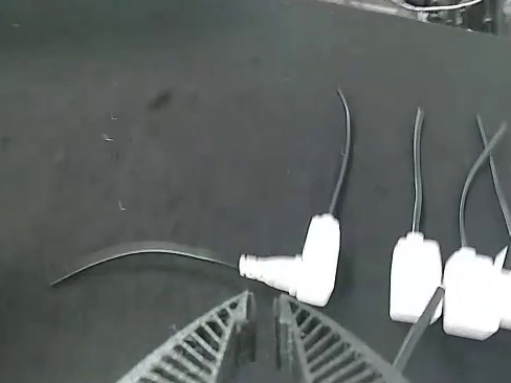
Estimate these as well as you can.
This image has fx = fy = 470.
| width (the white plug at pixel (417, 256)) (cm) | 3.1 |
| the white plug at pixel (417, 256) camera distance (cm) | 30.8 |
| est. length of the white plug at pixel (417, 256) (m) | 0.062 |
